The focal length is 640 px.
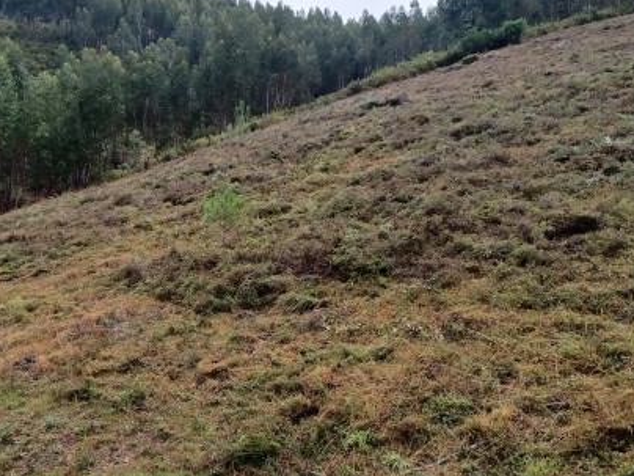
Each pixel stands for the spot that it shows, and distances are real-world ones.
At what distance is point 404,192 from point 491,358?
10595 mm

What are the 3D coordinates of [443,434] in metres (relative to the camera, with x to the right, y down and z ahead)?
(1.81, 2.90, 9.85)

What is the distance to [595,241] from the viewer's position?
603 inches

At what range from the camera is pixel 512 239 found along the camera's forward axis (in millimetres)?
16229

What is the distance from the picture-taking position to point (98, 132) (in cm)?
5711

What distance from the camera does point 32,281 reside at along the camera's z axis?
2190 centimetres

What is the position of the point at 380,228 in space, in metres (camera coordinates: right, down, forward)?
(1.74, -0.28, 18.72)

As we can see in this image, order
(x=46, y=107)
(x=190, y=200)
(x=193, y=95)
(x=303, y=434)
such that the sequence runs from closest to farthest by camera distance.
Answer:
(x=303, y=434)
(x=190, y=200)
(x=46, y=107)
(x=193, y=95)

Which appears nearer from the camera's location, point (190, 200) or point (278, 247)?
point (278, 247)

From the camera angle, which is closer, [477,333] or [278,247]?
[477,333]

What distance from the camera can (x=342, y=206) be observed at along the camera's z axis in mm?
21535

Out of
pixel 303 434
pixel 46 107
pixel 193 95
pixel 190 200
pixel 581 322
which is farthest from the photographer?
pixel 193 95

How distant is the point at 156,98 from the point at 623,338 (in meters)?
67.7

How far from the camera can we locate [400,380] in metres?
11.3

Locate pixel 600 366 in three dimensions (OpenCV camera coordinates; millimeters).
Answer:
(4355, 2010, 10794)

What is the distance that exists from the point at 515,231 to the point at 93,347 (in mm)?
10743

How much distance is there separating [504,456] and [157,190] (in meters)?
25.2

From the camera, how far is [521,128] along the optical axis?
85.5 ft

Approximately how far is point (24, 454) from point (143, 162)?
45044 mm

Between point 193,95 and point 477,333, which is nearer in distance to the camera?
point 477,333

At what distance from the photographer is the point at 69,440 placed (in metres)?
11.4

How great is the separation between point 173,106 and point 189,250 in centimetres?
5777

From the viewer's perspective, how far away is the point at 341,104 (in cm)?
4662
